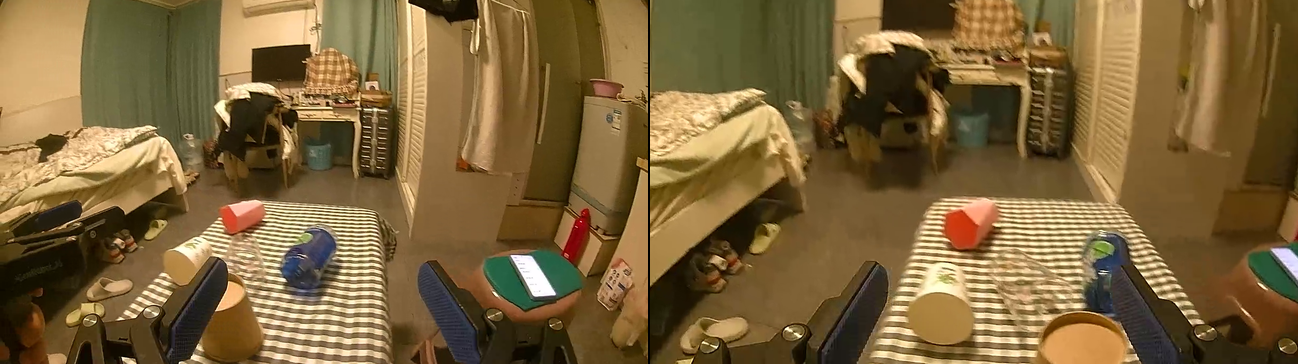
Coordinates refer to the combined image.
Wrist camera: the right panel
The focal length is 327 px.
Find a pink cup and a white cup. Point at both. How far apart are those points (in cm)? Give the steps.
Pink cup: at (971, 222), depth: about 47.6 cm
White cup: at (940, 310), depth: about 30.6 cm
Difference across the image: about 7.1 cm
Depth difference = 47.6 - 30.6 = 17.0 cm
Straight-line distance = sqrt(difference across the image^2 + depth difference^2) = sqrt(7.1^2 + 17.0^2) = 18.4 cm
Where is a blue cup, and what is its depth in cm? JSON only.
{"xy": [1104, 267], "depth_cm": 36.4}
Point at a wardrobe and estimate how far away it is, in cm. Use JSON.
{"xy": [1115, 38], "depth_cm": 161.0}
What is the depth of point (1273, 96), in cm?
122.0
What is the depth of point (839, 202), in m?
1.71
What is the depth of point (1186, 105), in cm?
122.3
